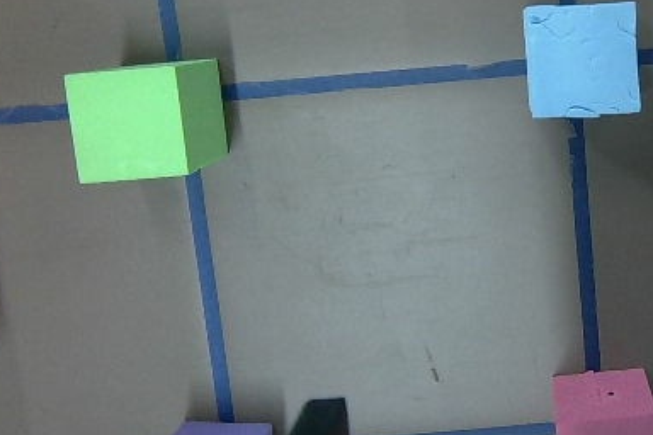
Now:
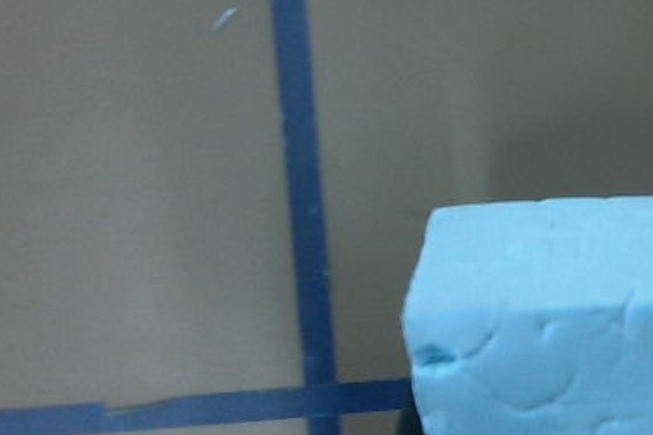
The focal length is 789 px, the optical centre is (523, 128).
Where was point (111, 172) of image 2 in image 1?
out of view
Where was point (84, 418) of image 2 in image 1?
[455, 73]
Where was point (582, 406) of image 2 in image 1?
moved
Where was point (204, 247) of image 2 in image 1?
out of view
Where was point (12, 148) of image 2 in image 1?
out of view
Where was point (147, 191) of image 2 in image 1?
out of view
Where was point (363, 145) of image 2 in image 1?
out of view
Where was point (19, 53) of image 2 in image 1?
out of view
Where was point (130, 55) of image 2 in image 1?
out of view
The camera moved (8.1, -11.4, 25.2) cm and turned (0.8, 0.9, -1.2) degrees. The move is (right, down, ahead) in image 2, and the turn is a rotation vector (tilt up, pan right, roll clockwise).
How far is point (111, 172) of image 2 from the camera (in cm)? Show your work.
Match in image 1: out of view, so can't triangulate
Depth ~ 22.3 cm
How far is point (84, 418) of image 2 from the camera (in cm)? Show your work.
Match in image 1: (455, 73)
Lens distortion: small
Corrected for the turn = (455, 73) rotated by (-0.8, -0.9, 1.2) degrees = (444, 82)
Disparity in x = 444 - 84 = 360 px
Pixels from centre = 444 - 523 = -79 px
Depth = (focal length * move right - pixels from centre * move ahead) / disparity = (789 * 8.1 - (-79) * 25.2) / 360 = (6390.9 - (-1990.8)) / 360 = 8381.7 / 360 = 23.3 cm
